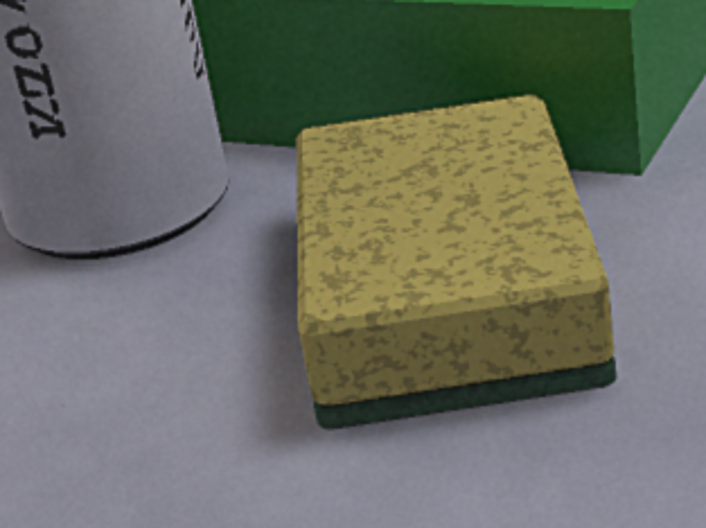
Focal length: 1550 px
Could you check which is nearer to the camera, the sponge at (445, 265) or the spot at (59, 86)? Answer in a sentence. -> Of the sponge at (445, 265) and the spot at (59, 86), nearest the camera position is the sponge at (445, 265).
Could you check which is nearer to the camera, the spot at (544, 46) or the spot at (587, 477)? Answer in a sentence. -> Of the spot at (544, 46) and the spot at (587, 477), nearest the camera position is the spot at (587, 477).
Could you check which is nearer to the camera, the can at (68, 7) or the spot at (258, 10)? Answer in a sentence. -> Of the can at (68, 7) and the spot at (258, 10), nearest the camera position is the can at (68, 7).
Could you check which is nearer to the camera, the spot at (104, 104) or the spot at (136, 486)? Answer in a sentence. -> Of the spot at (104, 104) and the spot at (136, 486), nearest the camera position is the spot at (136, 486).
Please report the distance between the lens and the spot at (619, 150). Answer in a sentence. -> The camera sees the spot at (619, 150) at a depth of 434 mm.
